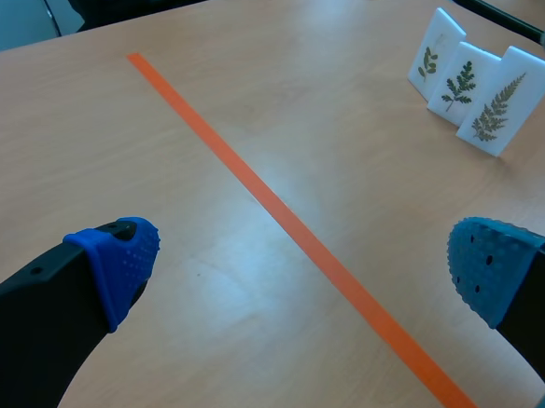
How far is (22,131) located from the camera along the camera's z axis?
405 mm

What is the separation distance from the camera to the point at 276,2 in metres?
0.617

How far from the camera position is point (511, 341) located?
0.085 meters

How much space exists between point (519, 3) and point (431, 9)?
0.254m

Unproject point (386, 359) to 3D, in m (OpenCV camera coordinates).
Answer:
(0.089, 0.121, 0.279)

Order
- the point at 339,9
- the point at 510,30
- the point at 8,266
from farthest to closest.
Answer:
the point at 510,30
the point at 339,9
the point at 8,266

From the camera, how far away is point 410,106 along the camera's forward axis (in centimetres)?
47.2

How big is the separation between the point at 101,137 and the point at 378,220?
0.310 metres

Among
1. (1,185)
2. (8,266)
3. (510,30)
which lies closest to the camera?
(8,266)

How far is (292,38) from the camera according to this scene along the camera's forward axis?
0.553m

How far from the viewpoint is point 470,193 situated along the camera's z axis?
1.272 feet

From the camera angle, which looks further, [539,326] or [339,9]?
[339,9]

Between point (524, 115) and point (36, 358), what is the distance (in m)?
0.450

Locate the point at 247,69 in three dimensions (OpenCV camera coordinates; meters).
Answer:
(-0.033, -0.181, 0.499)

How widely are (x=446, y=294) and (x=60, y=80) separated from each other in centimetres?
50.2

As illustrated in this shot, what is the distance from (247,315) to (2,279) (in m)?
0.207

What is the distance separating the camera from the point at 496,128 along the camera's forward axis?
1.319 ft

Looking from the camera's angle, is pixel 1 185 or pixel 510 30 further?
pixel 510 30

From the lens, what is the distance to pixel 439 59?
1.502 ft

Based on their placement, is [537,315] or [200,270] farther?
[200,270]

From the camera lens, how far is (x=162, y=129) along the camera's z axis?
0.419m

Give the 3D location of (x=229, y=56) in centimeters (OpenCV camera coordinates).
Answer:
(-6.0, -20.5, 51.4)

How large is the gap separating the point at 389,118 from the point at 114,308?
427 millimetres
